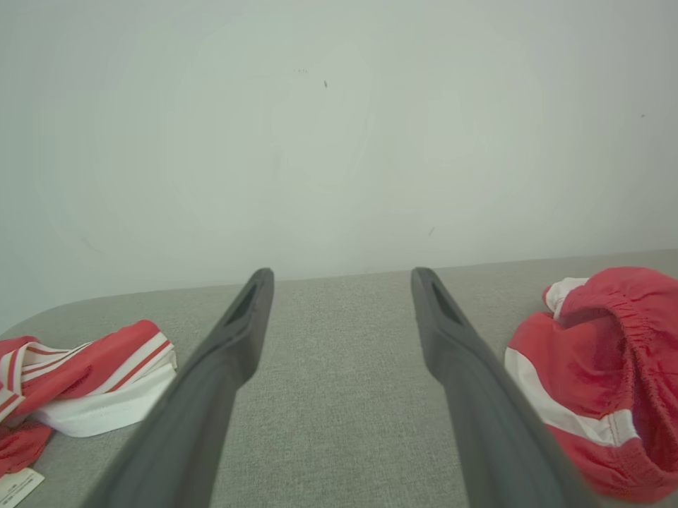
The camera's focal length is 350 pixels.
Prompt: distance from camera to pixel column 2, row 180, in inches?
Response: 20.7 in

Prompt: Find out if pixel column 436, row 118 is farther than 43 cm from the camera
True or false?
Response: true

